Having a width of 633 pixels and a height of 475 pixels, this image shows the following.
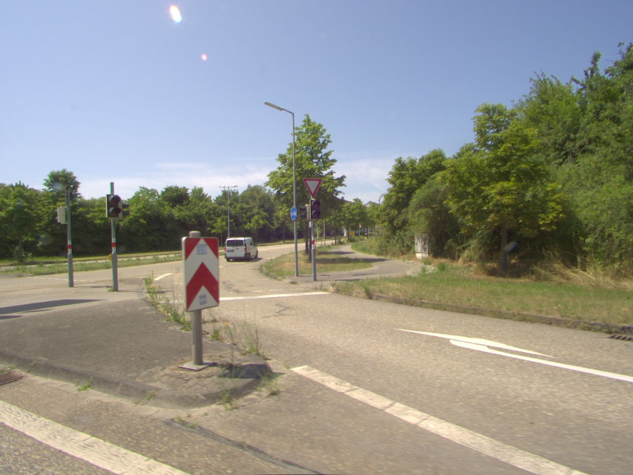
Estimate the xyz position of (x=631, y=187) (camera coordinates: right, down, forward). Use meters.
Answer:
(10.00, -1.52, 12.89)

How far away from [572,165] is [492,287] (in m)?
12.5

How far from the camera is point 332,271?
19.0 m

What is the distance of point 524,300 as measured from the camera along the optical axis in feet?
29.8

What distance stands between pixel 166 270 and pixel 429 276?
1531 centimetres

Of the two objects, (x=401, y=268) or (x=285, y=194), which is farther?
(x=285, y=194)

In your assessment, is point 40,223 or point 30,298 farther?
point 40,223

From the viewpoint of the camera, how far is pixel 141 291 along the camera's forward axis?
1284 cm

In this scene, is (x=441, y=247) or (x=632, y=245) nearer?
(x=632, y=245)

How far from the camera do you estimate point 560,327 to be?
7.17m

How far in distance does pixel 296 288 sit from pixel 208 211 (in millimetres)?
61566

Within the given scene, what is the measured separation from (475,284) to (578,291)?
2.60 m

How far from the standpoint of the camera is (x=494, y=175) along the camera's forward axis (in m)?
15.2

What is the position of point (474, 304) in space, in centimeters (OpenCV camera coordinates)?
(347, 142, 869)

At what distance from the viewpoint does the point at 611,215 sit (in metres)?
14.2

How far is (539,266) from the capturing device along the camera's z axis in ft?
52.5

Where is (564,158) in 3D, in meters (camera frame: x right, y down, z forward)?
(12.83, -3.92, 20.84)

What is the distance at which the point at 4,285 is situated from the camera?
48.2 feet

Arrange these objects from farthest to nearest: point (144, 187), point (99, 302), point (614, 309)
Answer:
point (144, 187) → point (99, 302) → point (614, 309)

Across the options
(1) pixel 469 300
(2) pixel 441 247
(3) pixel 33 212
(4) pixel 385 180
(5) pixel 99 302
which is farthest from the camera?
(3) pixel 33 212

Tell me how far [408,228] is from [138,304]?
20.9 m

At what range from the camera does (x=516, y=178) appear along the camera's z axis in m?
15.6

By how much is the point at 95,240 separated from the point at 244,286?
150 feet
